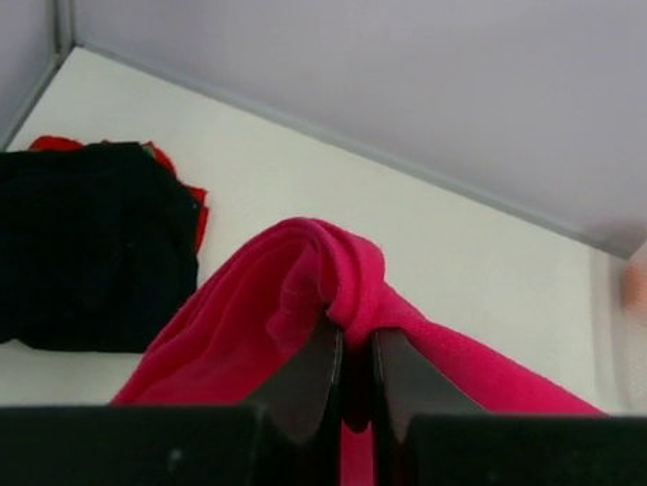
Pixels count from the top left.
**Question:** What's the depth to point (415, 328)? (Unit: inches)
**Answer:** That's 5 inches.

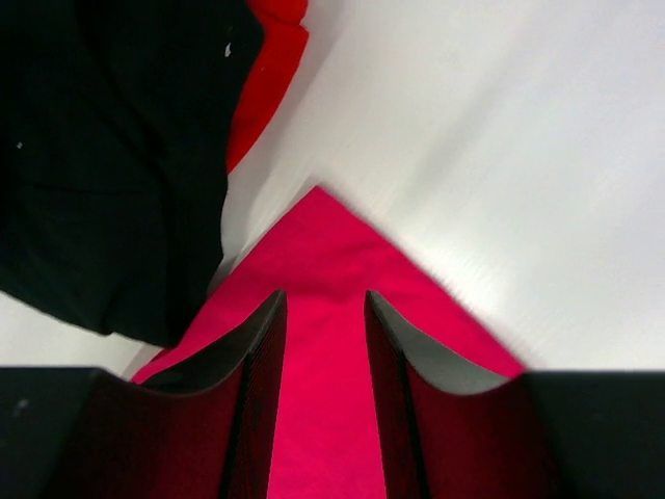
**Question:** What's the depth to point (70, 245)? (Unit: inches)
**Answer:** That's 7 inches.

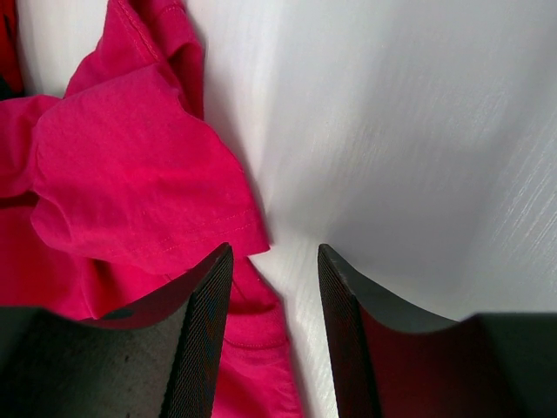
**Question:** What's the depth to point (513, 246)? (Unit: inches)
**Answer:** That's 4 inches.

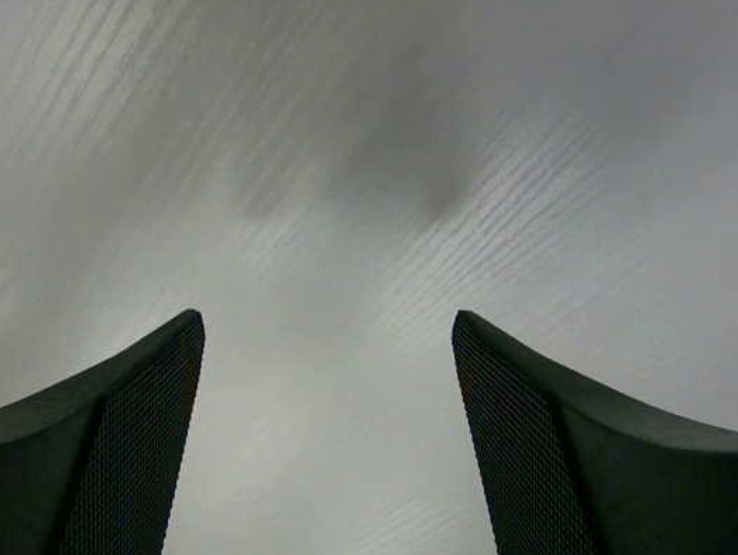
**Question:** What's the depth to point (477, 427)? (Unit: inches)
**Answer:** That's 5 inches.

